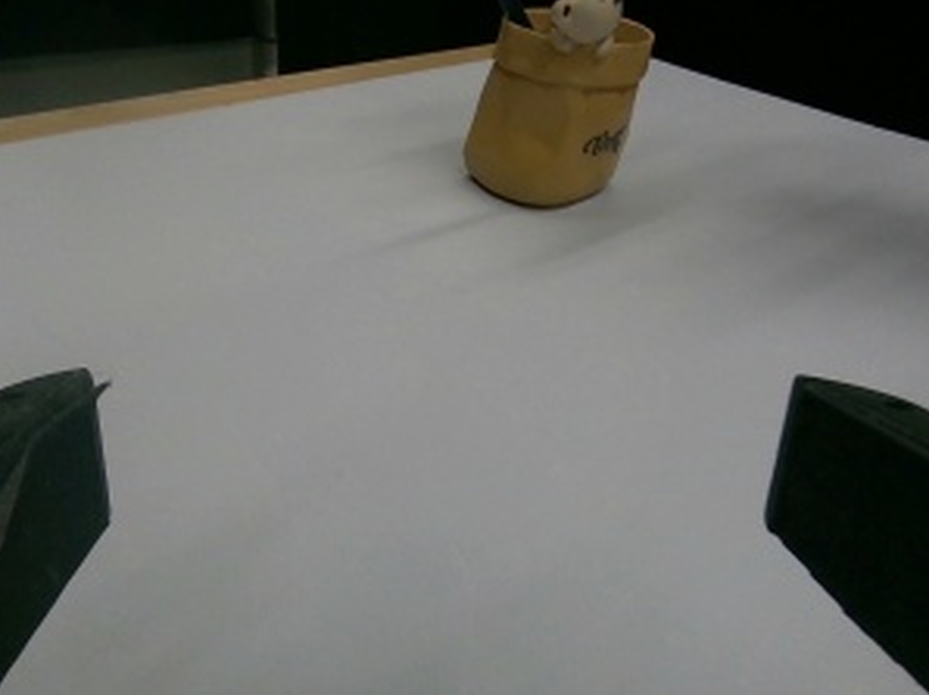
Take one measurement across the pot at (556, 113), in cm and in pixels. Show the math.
Actual size ≈ 7.3 cm
Opposite edges: (483, 86), (627, 127)
Apparent size = sqrt((627 - 483)^2 + (127 - 86)^2) = 150 px
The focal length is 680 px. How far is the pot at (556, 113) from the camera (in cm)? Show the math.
Depth = focal length * actual size / apparent size = 680 * 7.3 / 150 = 33.1 cm
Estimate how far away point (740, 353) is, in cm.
25.7
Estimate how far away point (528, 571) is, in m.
0.175
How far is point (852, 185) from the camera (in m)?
0.395
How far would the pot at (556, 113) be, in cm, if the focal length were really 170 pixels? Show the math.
Depth = focal length * actual size / apparent size = 170 * 7.3 / 150 = 8.3 cm
